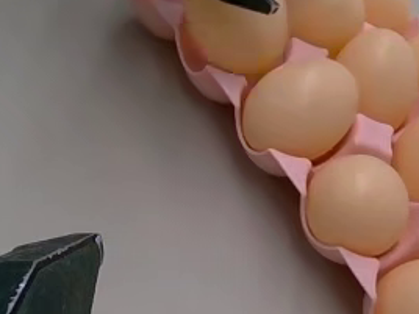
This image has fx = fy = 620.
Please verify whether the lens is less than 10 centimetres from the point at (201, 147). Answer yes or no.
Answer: no
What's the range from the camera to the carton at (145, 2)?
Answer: ~27.3 centimetres
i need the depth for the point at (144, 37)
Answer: ~29.7 centimetres
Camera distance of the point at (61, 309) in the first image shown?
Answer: ~8.3 centimetres
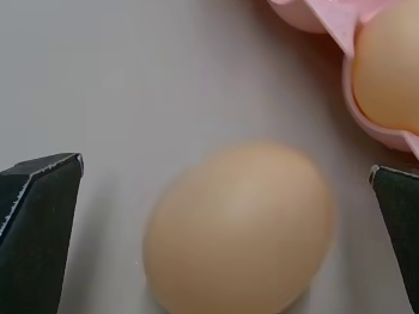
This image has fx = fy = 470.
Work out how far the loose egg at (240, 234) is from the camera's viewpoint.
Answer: ~9.3 centimetres
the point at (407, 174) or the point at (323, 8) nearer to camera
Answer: the point at (407, 174)
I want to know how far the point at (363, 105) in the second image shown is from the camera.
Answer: ~12.0 centimetres
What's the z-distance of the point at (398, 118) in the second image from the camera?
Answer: ~11.4 centimetres
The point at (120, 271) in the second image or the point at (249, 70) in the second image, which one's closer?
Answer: the point at (120, 271) in the second image
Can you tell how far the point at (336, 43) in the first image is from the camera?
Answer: ~27.2 centimetres
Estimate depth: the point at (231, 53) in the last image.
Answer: ~14.9 centimetres
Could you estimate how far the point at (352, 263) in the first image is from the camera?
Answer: ~21.2 centimetres
